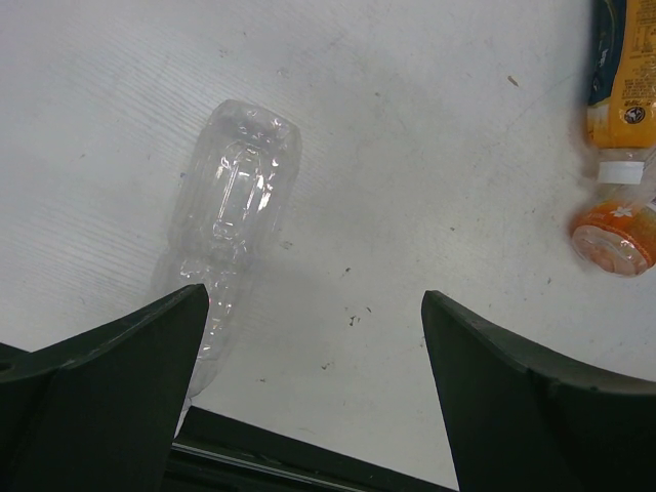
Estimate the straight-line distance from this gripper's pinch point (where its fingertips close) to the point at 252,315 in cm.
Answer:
15.9

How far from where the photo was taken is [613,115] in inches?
12.47

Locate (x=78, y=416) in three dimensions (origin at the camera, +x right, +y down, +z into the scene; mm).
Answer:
(-47, 32, 76)

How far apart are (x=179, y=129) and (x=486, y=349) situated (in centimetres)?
23.8

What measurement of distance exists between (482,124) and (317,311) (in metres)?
0.202

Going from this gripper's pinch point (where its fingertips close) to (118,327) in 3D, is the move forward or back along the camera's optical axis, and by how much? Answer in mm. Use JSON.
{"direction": "back", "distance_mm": 48}

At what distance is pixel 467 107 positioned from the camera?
0.322 metres

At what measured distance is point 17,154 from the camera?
23.8cm

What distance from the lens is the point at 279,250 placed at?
0.970 feet

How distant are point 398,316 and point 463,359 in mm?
233

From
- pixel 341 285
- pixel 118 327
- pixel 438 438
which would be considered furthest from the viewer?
pixel 438 438

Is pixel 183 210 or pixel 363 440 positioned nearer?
pixel 183 210

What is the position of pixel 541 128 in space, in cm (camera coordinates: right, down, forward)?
(18.7, -10.6, 34.6)

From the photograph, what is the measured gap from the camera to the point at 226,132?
26.9cm

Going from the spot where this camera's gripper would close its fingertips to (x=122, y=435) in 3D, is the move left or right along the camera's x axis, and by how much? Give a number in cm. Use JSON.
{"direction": "left", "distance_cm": 4.2}

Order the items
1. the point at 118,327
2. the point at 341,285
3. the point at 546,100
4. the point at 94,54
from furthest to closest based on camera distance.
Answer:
the point at 546,100
the point at 341,285
the point at 94,54
the point at 118,327

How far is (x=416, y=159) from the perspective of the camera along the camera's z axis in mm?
316

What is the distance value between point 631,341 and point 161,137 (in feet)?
1.631

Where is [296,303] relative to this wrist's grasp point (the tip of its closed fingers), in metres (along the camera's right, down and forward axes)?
(-0.017, 0.023, 0.157)

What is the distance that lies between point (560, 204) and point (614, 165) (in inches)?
2.05

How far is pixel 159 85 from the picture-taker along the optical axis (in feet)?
0.833

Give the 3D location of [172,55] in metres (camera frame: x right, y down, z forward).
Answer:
(-0.097, -0.123, 0.253)

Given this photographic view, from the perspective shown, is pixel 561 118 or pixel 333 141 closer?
pixel 333 141

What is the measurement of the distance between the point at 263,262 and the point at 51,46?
0.183 m

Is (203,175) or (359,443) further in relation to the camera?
(359,443)

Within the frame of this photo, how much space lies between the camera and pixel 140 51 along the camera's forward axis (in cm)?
24.8

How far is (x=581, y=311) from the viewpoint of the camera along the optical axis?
398 millimetres
